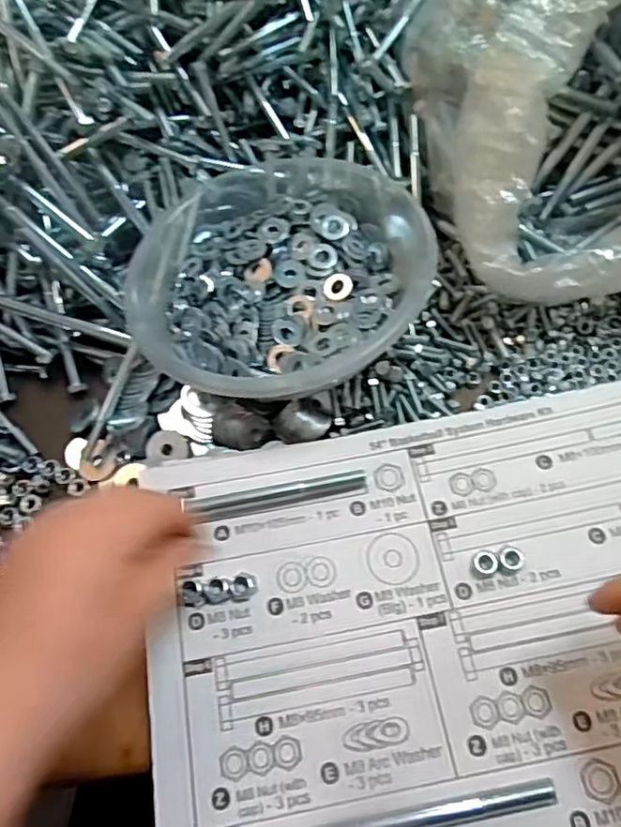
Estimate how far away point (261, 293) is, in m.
0.376
